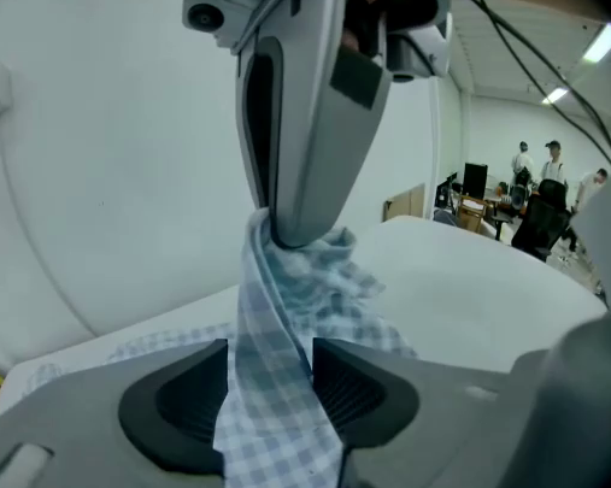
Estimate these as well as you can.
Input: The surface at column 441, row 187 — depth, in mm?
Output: 2496 mm
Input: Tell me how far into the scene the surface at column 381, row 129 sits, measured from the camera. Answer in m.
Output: 0.649 m
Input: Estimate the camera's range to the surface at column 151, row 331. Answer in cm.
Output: 21.3 cm
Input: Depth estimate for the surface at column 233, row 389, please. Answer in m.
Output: 0.143 m
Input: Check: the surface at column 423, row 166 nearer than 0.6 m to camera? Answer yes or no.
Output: No
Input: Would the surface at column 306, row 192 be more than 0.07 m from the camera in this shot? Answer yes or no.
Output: No
